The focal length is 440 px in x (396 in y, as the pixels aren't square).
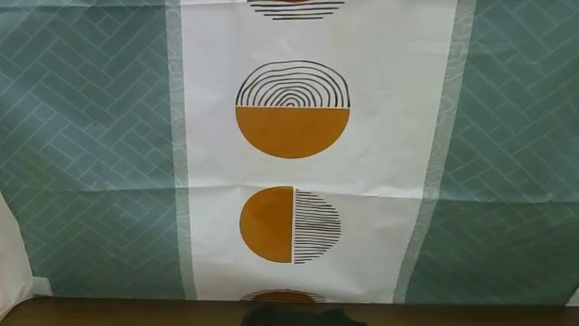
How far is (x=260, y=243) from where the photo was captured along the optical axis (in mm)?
687

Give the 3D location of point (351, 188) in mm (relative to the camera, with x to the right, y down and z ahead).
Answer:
(85, 40, 642)

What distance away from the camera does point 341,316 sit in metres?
0.677

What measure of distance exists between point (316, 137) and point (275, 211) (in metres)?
0.138

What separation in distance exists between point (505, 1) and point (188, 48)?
14.72 inches

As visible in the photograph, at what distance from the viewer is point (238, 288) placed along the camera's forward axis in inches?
28.72

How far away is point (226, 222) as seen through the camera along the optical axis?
0.680 meters

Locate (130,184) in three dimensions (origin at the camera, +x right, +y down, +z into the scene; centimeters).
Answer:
(-22.9, 3.3, 61.5)

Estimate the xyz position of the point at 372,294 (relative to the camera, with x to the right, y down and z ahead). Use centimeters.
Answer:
(13.4, 23.9, 74.2)

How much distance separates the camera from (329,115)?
0.617 m

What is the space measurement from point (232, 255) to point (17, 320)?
382 millimetres

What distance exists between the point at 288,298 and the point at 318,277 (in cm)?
7.1

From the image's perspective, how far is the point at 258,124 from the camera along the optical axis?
0.631 metres

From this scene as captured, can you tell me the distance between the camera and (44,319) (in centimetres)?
65.9

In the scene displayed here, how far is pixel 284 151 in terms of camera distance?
0.637 meters

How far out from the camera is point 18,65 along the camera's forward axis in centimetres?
53.4

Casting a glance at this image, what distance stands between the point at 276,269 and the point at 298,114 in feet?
0.909
